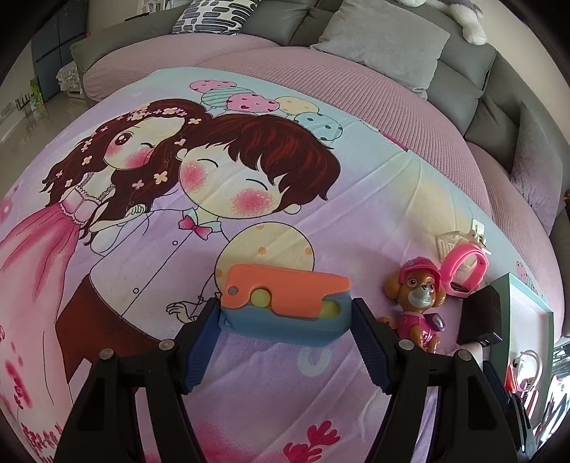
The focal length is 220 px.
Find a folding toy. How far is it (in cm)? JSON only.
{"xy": [285, 303], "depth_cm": 10.1}
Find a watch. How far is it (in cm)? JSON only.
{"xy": [467, 267], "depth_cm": 16.7}
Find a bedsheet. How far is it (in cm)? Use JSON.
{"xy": [356, 199], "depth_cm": 17.9}
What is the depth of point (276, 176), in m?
0.173
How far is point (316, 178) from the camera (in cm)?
18.0
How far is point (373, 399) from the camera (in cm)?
11.0
